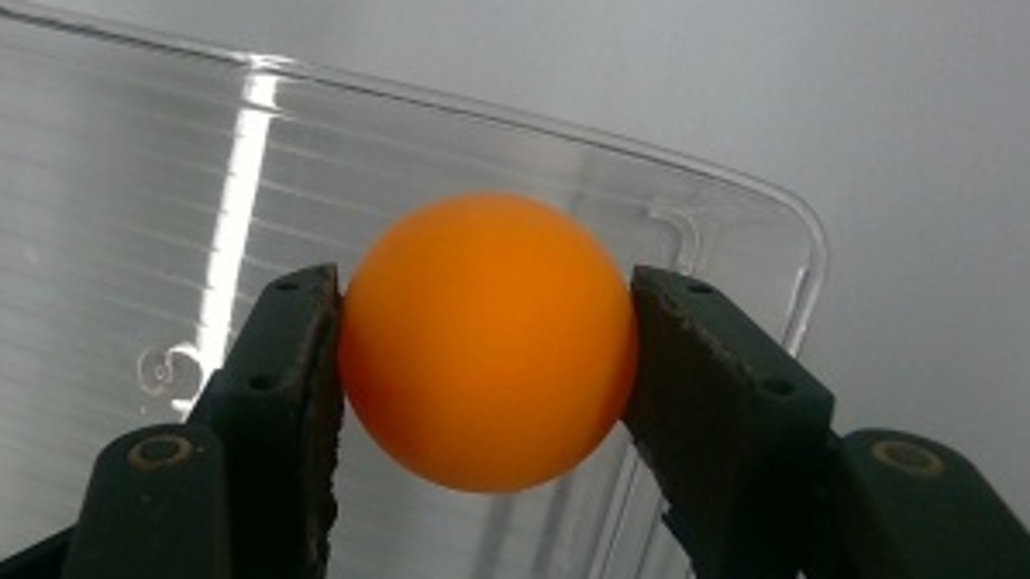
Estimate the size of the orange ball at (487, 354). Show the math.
Physical span ~ 3.5 cm
Opposite edges: (487, 194), (487, 491)
Span in pixels = 491 - 194 = 297 px
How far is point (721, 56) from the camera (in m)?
0.184
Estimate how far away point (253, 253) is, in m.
0.204
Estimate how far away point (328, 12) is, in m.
0.195
